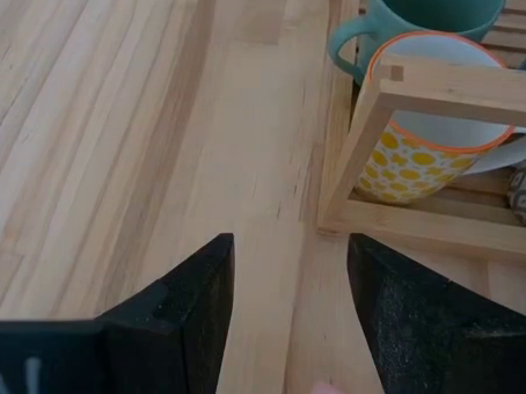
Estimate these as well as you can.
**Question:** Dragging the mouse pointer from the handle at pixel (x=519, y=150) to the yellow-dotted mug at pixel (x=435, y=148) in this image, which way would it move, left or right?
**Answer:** left

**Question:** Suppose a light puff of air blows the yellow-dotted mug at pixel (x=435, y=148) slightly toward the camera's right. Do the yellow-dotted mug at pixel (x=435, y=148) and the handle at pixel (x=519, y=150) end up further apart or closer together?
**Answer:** closer together

